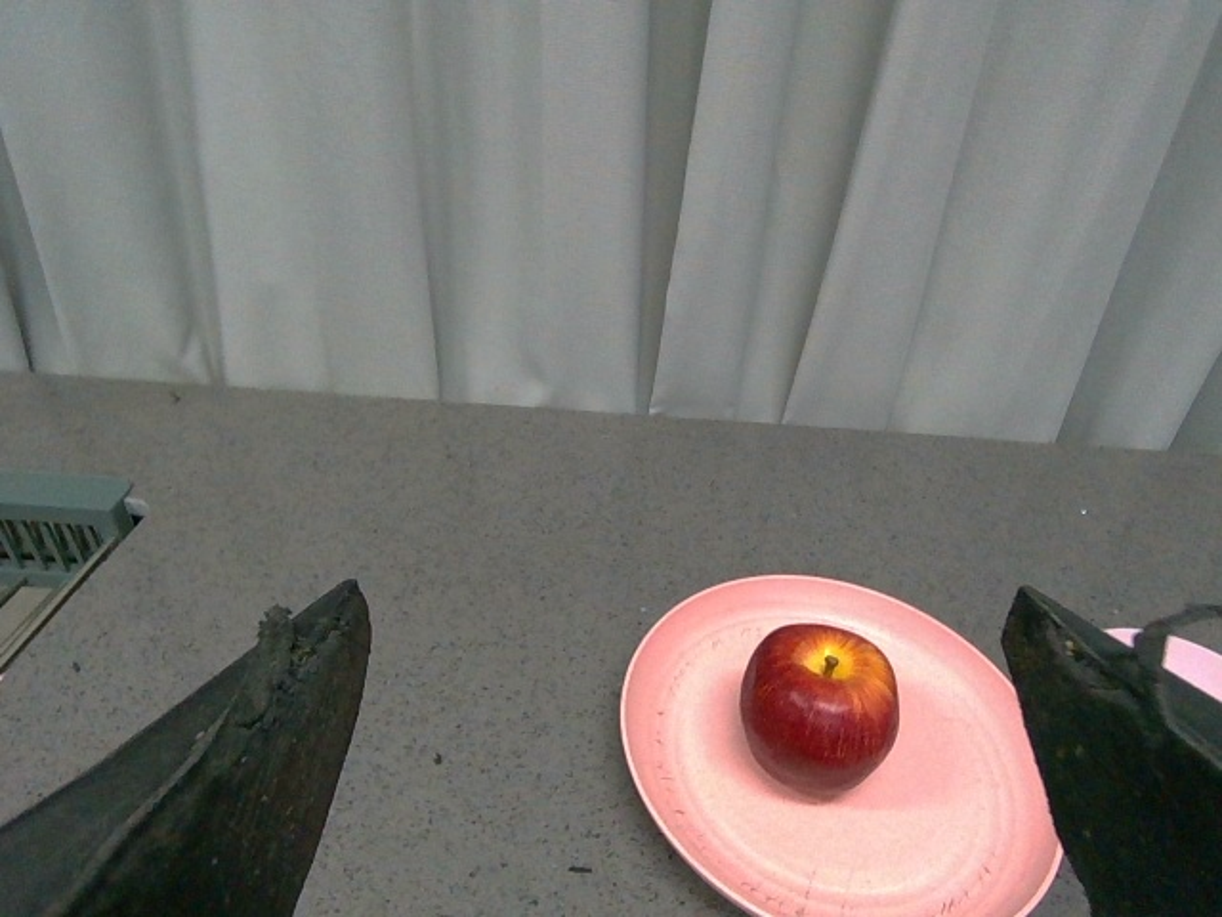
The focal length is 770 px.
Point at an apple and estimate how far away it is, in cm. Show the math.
Location: (816, 698)
Endpoints: (819, 623), (819, 795)
Span in pixels = 795 − 623 = 172 px
Physical span ≈ 8.4 cm
Depth = focal length × physical span ÷ span in pixels = 770 × 8.4 ÷ 172 = 37.6 cm
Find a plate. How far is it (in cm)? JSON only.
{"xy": [944, 831], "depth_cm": 37.6}
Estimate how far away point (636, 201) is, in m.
0.63
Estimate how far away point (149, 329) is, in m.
0.72
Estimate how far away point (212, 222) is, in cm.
65.0
